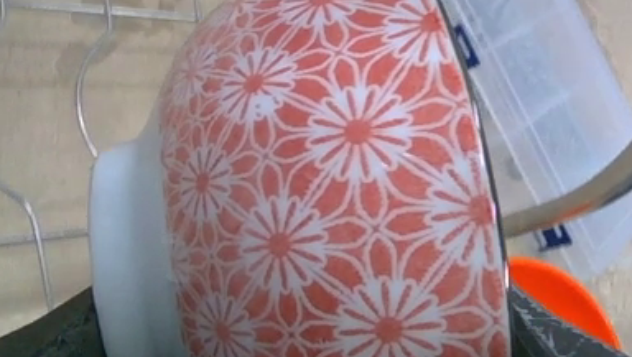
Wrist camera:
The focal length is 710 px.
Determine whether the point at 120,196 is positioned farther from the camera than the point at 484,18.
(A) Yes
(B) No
B
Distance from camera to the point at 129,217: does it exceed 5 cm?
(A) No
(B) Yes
B
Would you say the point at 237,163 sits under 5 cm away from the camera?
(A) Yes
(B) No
B
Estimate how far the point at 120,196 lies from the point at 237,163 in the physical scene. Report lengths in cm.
2.6 cm
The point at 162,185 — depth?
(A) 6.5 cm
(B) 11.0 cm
B
